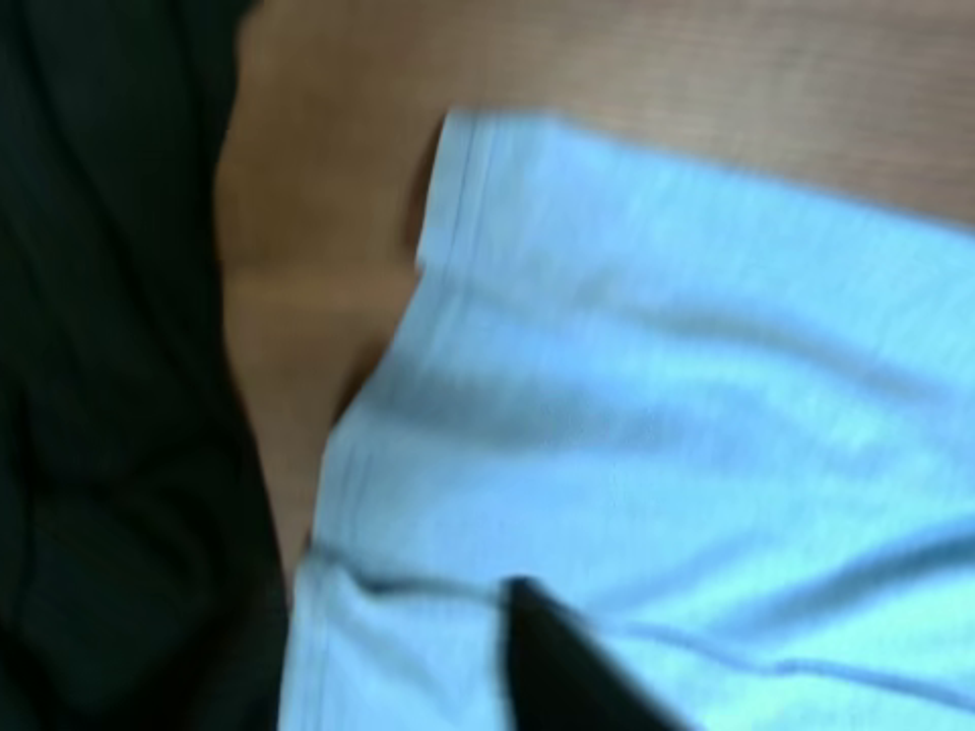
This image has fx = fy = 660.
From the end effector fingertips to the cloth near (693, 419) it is 153 millimetres.
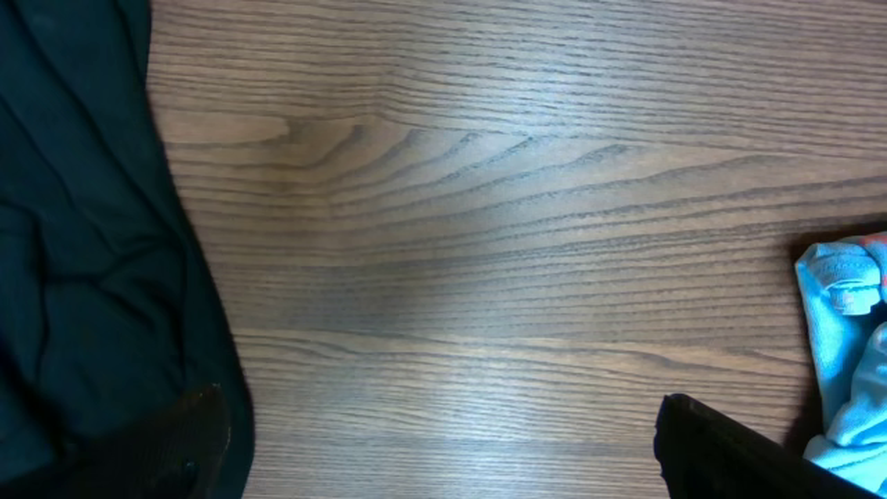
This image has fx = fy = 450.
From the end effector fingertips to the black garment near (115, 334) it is 245 millimetres.
